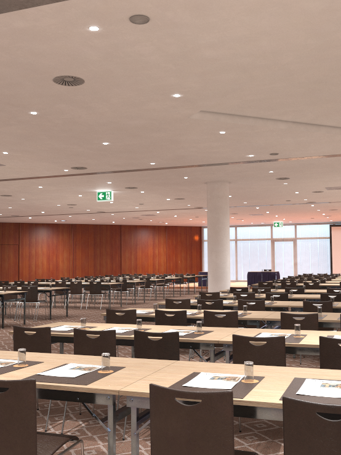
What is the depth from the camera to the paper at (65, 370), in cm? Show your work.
Edge pixels: (37, 373), (101, 366)
Real size parallel to the image plane ≈ 42.6 cm
Size in the image = √((101 − 37)² + (373 − 366)²) = 64 px
Focal length ≈ 550 px
Depth = focal length × real size ÷ size in the image = 550 × 42.6 ÷ 64 = 366.1 cm
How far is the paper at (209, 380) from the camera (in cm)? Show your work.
Edge pixels: (182, 385), (244, 376)
Real size parallel to the image plane ≈ 37.0 cm
Size in the image = √((244 − 182)² + (385 − 376)²) = 63 px
Depth = focal length × real size ÷ size in the image = 550 × 37.0 ÷ 63 = 323.0 cm
